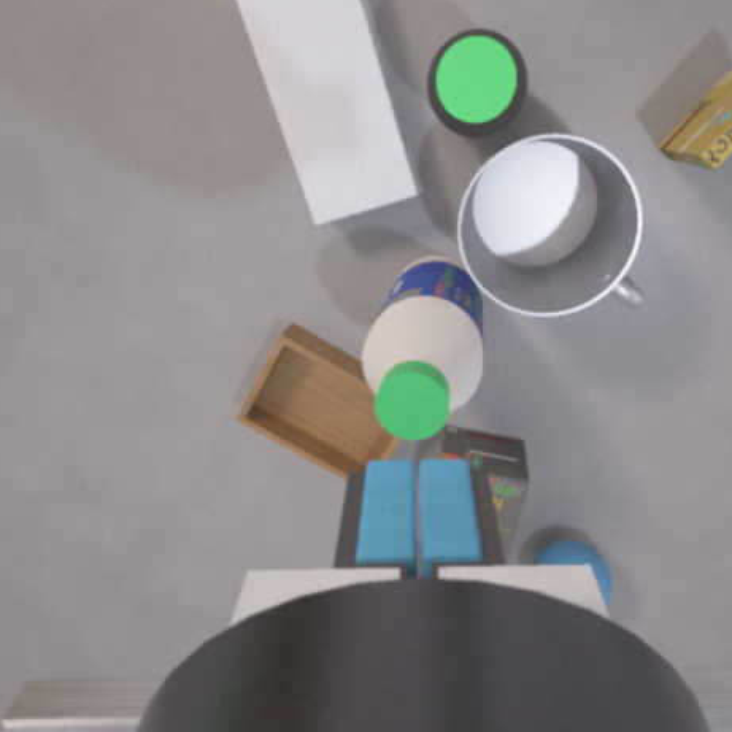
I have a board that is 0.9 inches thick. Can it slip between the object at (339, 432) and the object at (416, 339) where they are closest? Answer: yes
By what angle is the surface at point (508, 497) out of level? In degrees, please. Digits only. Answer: 0
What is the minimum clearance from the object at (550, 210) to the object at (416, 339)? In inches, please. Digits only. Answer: 0.5
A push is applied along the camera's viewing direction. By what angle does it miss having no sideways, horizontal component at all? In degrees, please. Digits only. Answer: 24
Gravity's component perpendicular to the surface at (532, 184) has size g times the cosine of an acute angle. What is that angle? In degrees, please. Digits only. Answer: 0
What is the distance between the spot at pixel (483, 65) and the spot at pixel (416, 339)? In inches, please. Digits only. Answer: 4.4
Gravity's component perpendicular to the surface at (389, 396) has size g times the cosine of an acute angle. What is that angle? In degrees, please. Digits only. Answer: 0
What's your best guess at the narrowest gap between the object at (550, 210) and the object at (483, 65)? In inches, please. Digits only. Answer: 0.3
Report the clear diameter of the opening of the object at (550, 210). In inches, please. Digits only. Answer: 3.2
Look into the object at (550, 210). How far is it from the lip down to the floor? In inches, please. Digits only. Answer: 3.2
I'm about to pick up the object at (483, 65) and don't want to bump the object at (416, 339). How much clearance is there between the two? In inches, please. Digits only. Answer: 2.9
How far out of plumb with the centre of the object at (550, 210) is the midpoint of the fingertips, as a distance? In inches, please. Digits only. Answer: 1.9
